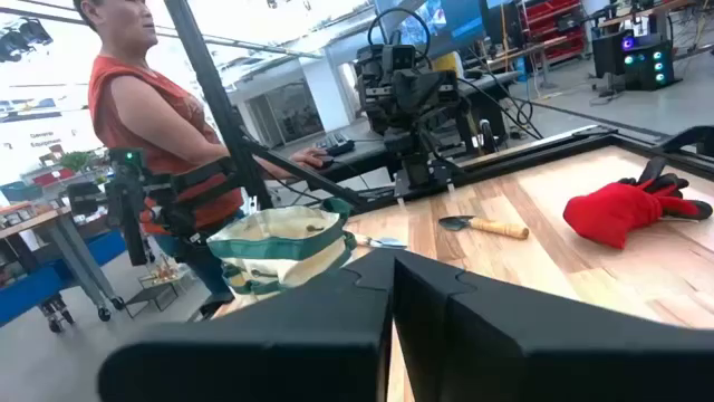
Nearer to camera: the spot at [401, 260], or the spot at [523, 202]? Reply in plain English.
The spot at [401, 260] is closer.
what's the real distance the spot at [195, 369] to the spot at [594, 338]
[mm] Reply in plain English.
Somewhere around 46 mm.
From where the camera stands, is the spot at [195, 369] or the spot at [565, 233] closer? Reply in plain English.
the spot at [195, 369]
Compared with the spot at [41, 379], is the spot at [655, 76] farther from the camera? (Y/N)
Y.
